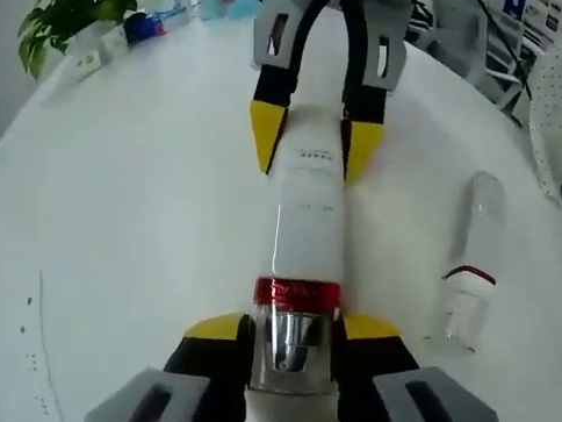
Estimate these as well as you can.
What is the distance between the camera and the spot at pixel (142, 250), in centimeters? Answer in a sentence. The distance between the lens and the spot at pixel (142, 250) is 15.3 centimeters.
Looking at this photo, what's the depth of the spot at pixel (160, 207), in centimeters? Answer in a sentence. The estimated depth of the spot at pixel (160, 207) from the camera is 17.1 centimeters.
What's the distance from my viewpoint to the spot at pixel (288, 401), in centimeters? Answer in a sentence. From where the picture was taken, the spot at pixel (288, 401) is about 10.1 centimeters away.
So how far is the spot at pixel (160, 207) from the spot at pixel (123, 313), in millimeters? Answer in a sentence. Between the spot at pixel (160, 207) and the spot at pixel (123, 313), the distance is 83 millimeters.
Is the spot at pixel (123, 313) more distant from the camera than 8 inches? No.
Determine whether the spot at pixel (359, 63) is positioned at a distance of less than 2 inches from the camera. No.
